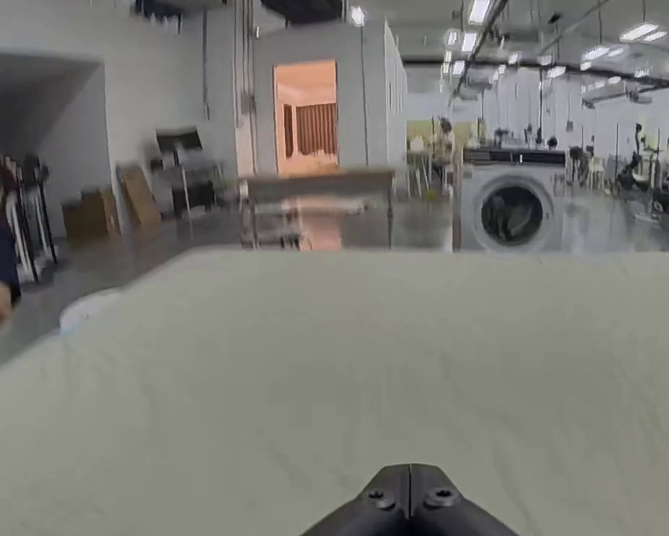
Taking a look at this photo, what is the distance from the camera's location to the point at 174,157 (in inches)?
231.54

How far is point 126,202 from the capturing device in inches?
206.12

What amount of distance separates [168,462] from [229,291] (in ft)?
1.682

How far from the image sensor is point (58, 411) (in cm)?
45.3

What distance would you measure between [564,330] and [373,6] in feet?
31.817

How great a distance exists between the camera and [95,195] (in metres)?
4.844

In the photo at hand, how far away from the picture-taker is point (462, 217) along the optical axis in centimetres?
216.6

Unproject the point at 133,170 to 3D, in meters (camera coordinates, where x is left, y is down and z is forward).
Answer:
(2.838, -1.351, 5.281)

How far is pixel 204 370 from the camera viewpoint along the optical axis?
0.548 metres

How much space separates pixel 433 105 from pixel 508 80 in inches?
64.70

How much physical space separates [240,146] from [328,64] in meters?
2.171

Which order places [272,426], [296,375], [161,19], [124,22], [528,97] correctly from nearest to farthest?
[272,426], [296,375], [124,22], [161,19], [528,97]

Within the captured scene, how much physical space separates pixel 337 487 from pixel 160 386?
0.966ft

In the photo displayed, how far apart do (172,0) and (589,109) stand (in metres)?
7.834

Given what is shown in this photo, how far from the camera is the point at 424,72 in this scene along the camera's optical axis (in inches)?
312.77

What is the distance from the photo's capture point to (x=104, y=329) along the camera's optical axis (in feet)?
2.279

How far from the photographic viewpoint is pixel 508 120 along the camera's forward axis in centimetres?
742.2

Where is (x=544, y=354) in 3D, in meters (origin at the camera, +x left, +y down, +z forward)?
(-0.295, 0.122, 0.520)

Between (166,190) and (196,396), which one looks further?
(166,190)

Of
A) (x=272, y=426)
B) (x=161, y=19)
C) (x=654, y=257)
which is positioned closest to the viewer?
(x=272, y=426)

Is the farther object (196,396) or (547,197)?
(547,197)

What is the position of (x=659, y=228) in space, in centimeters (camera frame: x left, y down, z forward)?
(-391.4, -54.4, 392.4)
